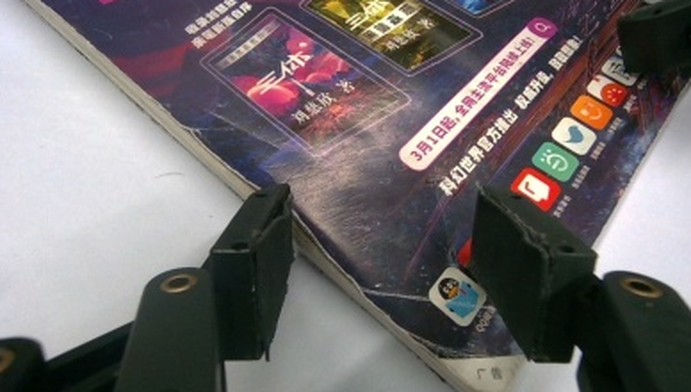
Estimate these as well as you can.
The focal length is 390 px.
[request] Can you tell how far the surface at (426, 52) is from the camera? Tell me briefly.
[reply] It's about 144 millimeters away.
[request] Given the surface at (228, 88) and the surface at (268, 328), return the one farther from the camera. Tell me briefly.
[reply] The farther one is the surface at (228, 88).
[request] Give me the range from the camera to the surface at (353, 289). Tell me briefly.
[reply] I'd say 102 millimeters.
